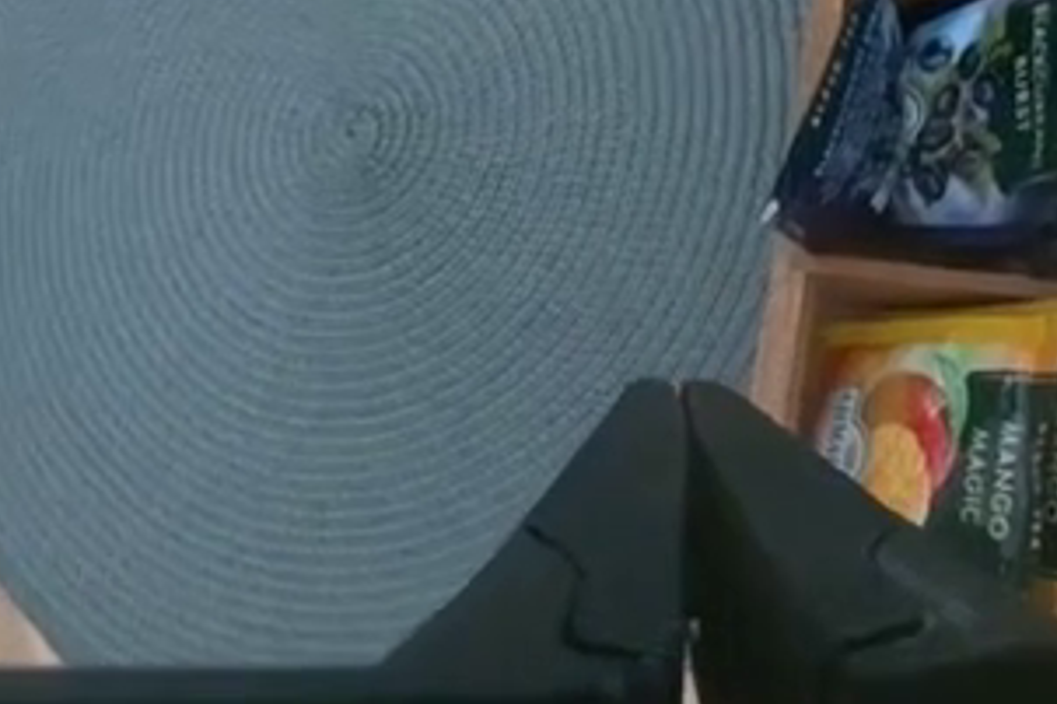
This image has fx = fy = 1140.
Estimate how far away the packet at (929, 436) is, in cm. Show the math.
Real span: about 4.6 cm
Opposite edges: (822, 421), (1033, 451)
Span in pixels = sqrt((1033 - 822)^2 + (451 - 421)^2) = 213 px
Distance = focal length * real span / span in pixels = 1140 * 4.6 / 213 = 24.6 cm
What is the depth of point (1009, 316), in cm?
23.1
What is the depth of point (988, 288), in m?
0.237
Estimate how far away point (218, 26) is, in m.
0.387
